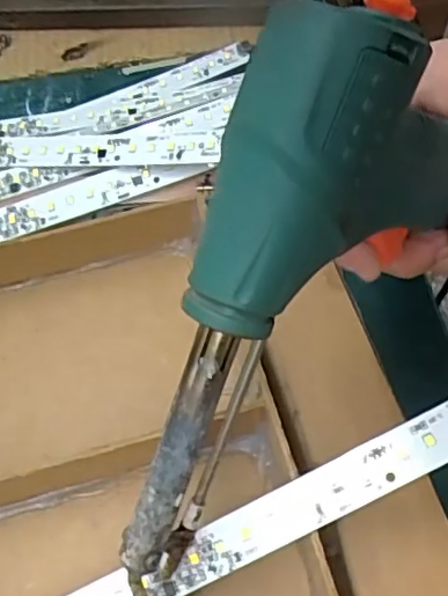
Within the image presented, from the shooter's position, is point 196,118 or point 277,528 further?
point 196,118

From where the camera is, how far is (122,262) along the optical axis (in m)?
0.32

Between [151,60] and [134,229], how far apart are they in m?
0.14

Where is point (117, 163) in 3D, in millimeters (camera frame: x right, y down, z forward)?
(-51, -64, 302)

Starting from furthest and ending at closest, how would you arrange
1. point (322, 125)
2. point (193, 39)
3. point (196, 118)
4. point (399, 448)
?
1. point (193, 39)
2. point (196, 118)
3. point (399, 448)
4. point (322, 125)

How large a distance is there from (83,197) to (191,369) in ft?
0.49

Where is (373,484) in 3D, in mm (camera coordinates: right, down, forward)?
(50, 62, 216)

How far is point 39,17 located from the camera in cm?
39.5

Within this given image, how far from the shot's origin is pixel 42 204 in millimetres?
306

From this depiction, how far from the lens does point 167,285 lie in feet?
1.01

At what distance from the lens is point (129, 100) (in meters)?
0.35

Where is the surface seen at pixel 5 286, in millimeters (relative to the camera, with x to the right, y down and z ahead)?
(-106, -6, 309)

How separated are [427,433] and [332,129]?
114 mm

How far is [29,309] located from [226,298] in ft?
0.55

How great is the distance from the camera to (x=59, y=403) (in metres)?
0.28

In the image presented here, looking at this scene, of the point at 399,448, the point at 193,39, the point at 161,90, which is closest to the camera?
the point at 399,448

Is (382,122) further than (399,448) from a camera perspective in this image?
No

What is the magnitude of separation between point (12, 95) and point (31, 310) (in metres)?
0.15

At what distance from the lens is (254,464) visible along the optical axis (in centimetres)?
26.2

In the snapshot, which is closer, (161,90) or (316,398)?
(316,398)

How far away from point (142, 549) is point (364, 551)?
9.2 centimetres

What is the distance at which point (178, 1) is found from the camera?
0.38 metres

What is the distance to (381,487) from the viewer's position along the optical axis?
0.22 meters
